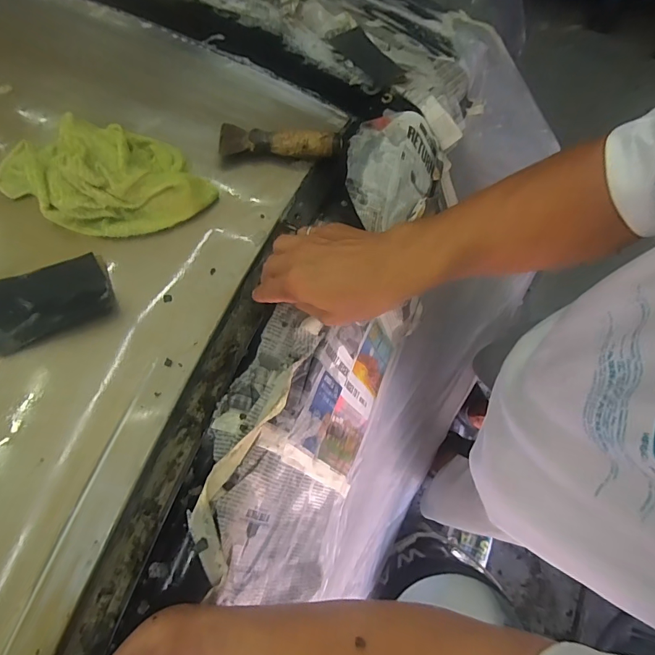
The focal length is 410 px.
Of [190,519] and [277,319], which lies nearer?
[190,519]

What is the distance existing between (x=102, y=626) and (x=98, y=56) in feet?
2.06

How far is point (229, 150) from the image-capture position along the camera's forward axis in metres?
0.47

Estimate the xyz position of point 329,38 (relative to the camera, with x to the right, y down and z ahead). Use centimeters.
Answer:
(0.2, -44.2, 63.2)

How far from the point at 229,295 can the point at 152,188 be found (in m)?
0.13

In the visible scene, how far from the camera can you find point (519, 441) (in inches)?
17.75

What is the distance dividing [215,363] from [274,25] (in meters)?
0.55

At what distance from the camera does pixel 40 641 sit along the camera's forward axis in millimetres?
304

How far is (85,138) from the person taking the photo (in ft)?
1.27

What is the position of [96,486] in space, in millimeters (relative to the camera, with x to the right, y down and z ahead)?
(-196, 135, 333)

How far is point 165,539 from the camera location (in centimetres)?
33.4

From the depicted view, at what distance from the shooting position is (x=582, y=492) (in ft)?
1.04

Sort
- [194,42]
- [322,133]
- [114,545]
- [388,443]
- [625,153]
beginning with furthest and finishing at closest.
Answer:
[388,443], [194,42], [322,133], [114,545], [625,153]

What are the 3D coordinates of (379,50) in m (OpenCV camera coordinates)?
(0.079, -0.429, 0.643)

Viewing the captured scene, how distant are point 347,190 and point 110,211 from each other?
0.26 m

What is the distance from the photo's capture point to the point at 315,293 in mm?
331

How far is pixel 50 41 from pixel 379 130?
1.444ft

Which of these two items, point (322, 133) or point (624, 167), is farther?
point (322, 133)

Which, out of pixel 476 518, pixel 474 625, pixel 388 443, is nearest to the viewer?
pixel 474 625

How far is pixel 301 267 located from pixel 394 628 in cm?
26.0

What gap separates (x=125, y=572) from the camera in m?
0.34

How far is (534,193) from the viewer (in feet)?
1.05

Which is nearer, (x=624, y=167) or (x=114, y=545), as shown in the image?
(x=624, y=167)
